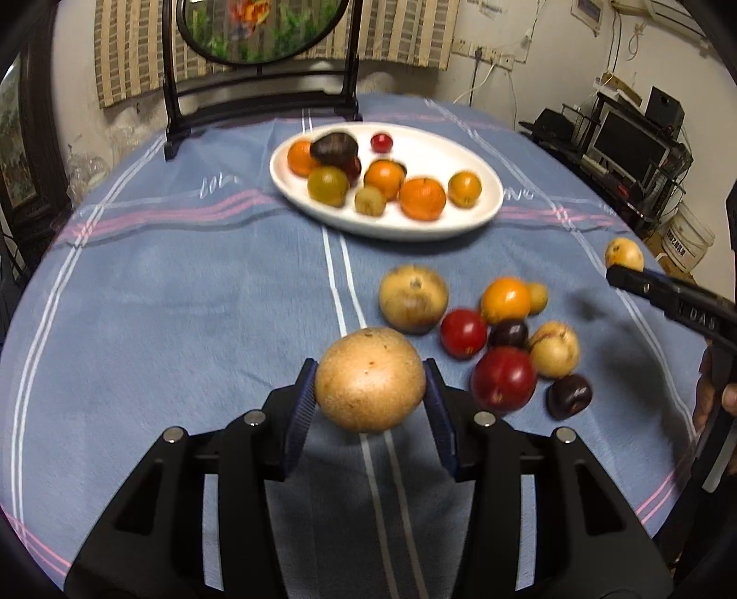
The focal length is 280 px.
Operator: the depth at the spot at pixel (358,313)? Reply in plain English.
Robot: Around 18.9 centimeters.
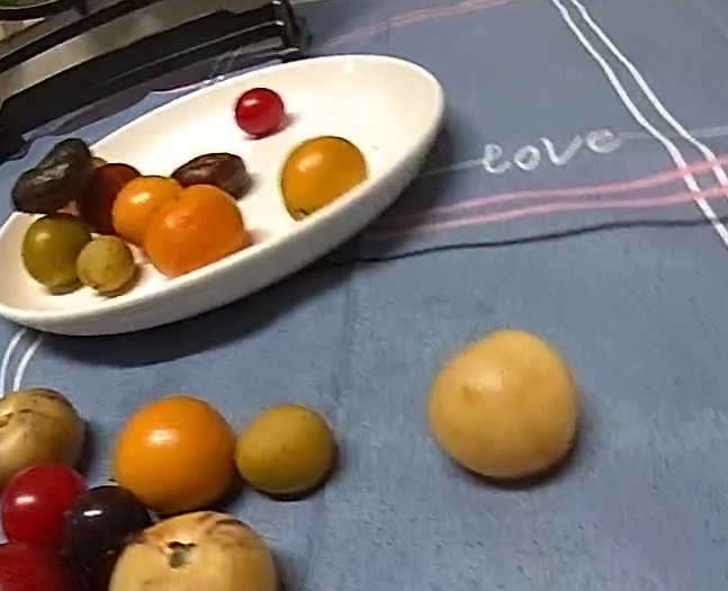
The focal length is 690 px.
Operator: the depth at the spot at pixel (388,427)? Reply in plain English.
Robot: Around 20.4 centimeters.
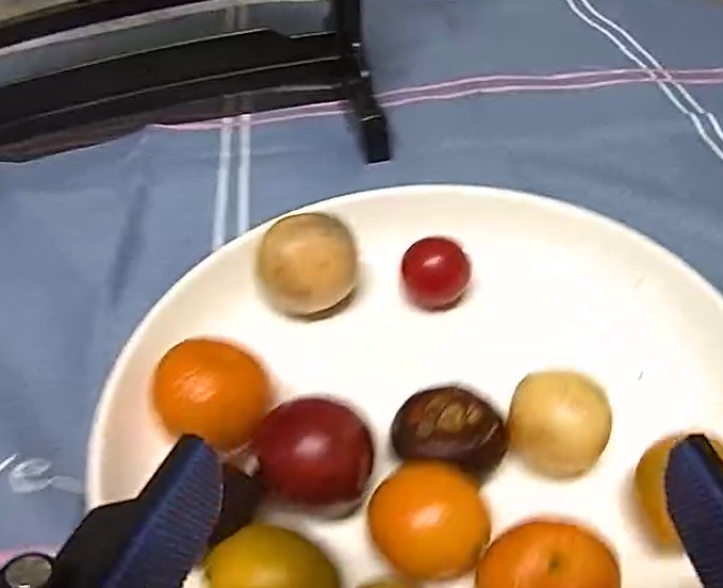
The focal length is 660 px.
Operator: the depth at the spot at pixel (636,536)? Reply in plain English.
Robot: Around 20.6 centimeters.
